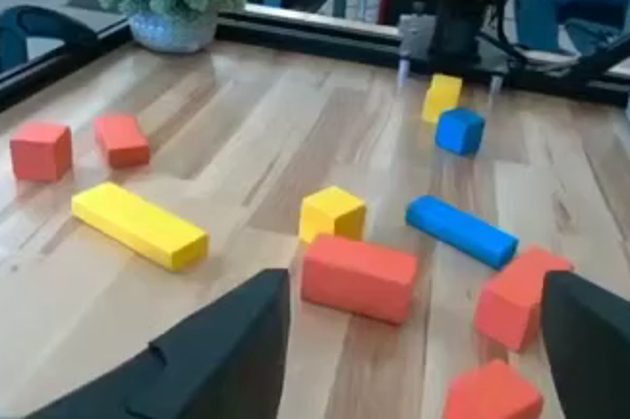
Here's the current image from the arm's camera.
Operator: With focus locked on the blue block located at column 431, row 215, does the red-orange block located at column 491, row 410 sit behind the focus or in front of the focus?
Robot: in front of the focus
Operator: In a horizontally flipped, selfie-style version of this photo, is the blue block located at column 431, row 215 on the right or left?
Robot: left
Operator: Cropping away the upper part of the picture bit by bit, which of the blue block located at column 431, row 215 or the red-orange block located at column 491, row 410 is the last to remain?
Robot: the red-orange block
